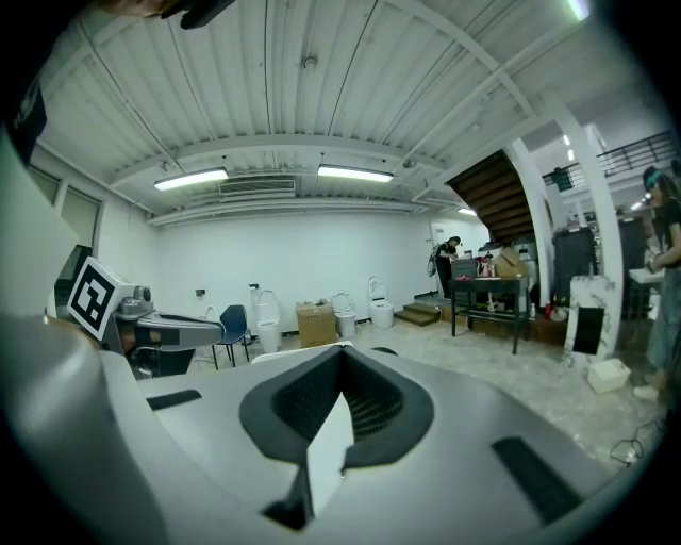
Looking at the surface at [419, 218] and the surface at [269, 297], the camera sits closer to the surface at [269, 297].
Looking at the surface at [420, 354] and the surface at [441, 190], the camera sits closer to the surface at [420, 354].
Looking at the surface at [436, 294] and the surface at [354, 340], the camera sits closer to the surface at [354, 340].
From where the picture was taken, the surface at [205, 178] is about 1.54 m away.
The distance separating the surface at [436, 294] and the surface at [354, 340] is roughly 2.73 m.
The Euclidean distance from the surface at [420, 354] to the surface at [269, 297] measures 2.54 m.
